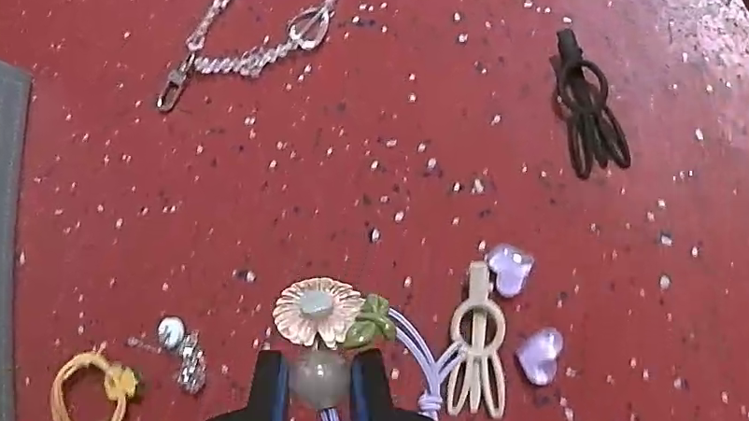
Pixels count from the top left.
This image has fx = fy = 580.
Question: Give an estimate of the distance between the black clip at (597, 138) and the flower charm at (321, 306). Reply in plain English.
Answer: The actual distance between the black clip at (597, 138) and the flower charm at (321, 306) is close to 12.7 centimeters.

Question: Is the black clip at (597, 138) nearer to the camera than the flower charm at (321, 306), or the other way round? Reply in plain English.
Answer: Between the flower charm at (321, 306) and the black clip at (597, 138), the one more in the foreground is the flower charm.

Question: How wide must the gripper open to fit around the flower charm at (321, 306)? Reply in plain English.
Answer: The flower charm at (321, 306) has a width of 1.8 centimeters.

